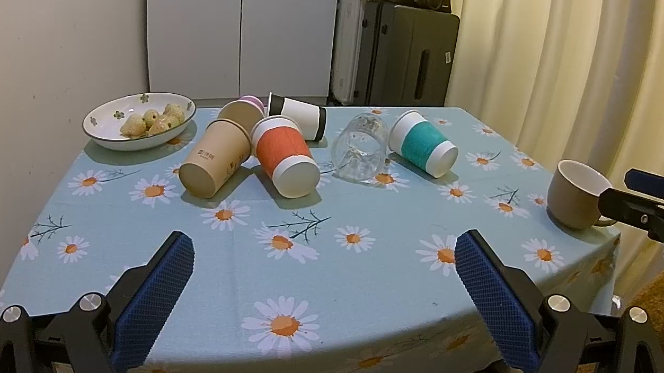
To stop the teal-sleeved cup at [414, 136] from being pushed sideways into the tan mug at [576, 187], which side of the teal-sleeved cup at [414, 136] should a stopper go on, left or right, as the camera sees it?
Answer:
right
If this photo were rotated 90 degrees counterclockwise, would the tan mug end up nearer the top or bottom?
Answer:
top
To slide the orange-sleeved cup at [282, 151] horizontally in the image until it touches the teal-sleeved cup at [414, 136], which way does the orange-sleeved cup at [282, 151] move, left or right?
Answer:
right
